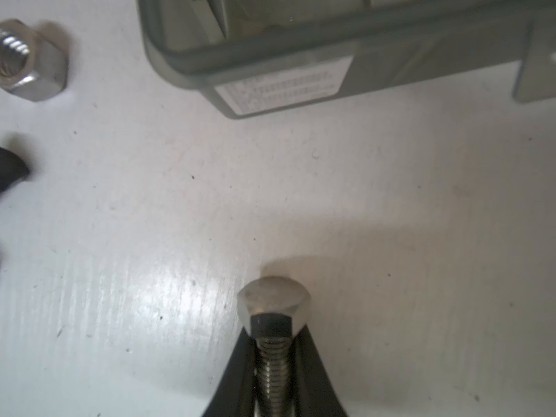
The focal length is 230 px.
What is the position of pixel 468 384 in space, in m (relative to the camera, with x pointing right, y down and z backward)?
(0.077, 0.066, -0.096)

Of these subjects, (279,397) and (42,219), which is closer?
(279,397)

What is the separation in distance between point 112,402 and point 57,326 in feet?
0.13

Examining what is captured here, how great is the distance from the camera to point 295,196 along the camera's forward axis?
0.309ft

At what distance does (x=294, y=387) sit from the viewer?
0.08 m

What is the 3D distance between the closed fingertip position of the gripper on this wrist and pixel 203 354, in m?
0.03

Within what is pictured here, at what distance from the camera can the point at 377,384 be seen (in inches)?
3.88

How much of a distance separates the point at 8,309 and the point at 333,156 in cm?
15.3

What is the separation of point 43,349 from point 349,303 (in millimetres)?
134

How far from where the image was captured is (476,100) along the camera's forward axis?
0.09 metres

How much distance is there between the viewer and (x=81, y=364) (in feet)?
0.33

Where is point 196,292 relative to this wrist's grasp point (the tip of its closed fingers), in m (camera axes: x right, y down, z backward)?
(-0.032, -0.015, -0.003)

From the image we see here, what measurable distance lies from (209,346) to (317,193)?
7.6cm

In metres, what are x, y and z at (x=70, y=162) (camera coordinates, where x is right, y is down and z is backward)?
(-0.088, -0.018, -0.097)

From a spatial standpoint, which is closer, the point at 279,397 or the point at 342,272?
the point at 279,397

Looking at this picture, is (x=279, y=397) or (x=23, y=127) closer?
(x=279, y=397)

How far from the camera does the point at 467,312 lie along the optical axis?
9.4 centimetres

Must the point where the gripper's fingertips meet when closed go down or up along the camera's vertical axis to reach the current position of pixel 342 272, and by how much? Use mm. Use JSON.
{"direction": "up", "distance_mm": 24}

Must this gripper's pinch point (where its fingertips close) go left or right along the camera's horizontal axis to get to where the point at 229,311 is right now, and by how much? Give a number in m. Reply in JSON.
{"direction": "left", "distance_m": 0.018}

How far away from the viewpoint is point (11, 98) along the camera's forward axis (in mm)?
98

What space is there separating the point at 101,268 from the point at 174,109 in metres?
0.07

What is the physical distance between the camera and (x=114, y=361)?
0.10 meters

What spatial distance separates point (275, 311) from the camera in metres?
0.07

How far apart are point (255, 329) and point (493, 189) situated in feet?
0.33

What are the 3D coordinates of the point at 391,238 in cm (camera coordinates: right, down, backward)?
(4.5, 1.1, -9.4)
